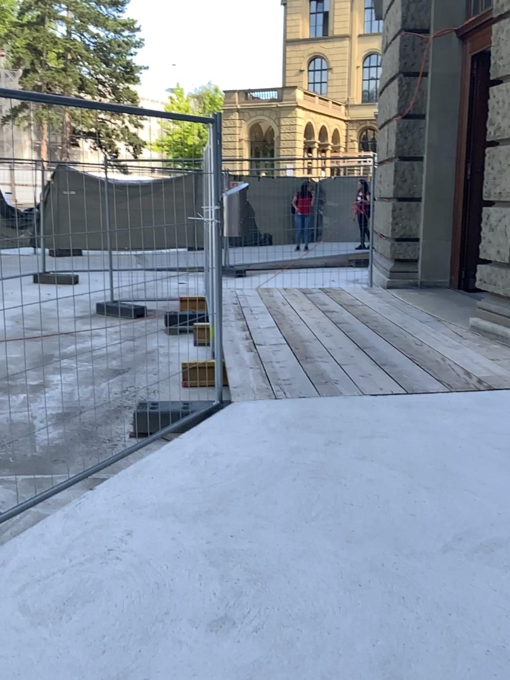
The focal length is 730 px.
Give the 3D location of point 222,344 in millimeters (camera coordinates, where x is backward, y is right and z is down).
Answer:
(-4660, -207, 28)

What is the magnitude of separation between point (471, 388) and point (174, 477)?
2.25m

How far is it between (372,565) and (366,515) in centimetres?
39

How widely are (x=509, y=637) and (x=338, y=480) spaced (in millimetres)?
1206

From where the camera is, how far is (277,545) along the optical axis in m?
2.90

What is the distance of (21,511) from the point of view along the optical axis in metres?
3.46

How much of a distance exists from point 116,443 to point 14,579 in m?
1.79

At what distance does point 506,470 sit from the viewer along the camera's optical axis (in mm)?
3522

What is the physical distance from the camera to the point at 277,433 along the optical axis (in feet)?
13.3

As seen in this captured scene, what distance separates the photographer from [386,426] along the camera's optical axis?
411 cm

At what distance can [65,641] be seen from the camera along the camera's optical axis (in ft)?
7.81

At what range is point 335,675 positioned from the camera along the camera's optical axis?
2.20m

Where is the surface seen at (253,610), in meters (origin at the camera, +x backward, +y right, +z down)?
(-2.51, -0.01, 0.91)

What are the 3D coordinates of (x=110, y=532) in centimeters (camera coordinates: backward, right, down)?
(-304, -60, 79)

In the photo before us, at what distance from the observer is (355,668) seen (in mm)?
2226

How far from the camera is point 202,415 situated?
15.4ft
